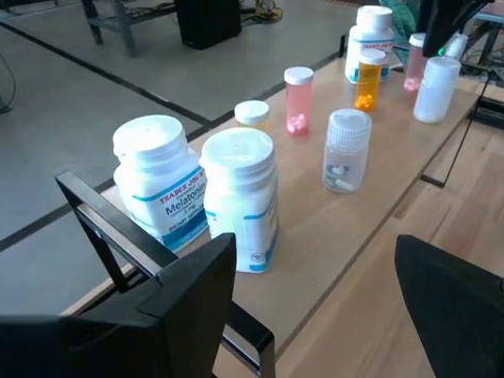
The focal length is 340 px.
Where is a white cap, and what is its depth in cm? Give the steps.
Pixel: (297, 74)
Edge pixels: (285, 76), (313, 76)
Size in pixels = 313 - 285 = 28 px
Physical size ≈ 2.6 cm
Distance = focal length · physical size / size in pixels = 340 · 2.6 / 28 = 31.6 cm
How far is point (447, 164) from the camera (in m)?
0.554
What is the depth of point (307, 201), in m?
0.274
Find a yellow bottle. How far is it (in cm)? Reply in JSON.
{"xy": [372, 57], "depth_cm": 35.1}
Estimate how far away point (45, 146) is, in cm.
205.9
